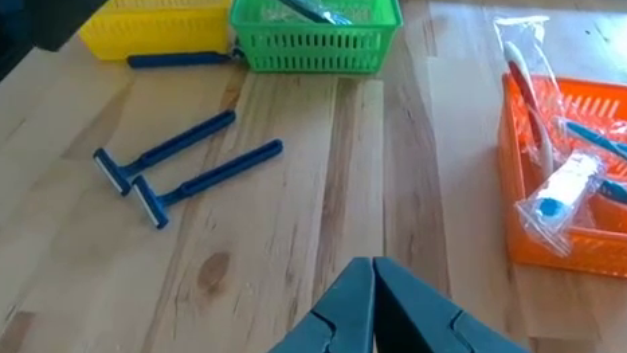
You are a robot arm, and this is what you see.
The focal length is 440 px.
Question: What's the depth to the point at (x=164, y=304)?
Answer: 0.268 metres.

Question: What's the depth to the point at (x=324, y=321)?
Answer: 0.069 metres.

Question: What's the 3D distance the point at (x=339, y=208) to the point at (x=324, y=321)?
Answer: 0.249 metres.

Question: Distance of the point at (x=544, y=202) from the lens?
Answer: 0.226 metres.

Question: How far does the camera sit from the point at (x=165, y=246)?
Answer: 0.298 metres.

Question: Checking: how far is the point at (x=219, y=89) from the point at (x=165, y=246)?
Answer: 0.177 metres.

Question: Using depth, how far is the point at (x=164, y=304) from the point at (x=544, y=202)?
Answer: 0.229 metres.

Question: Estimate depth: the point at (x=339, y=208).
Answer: 0.318 metres.

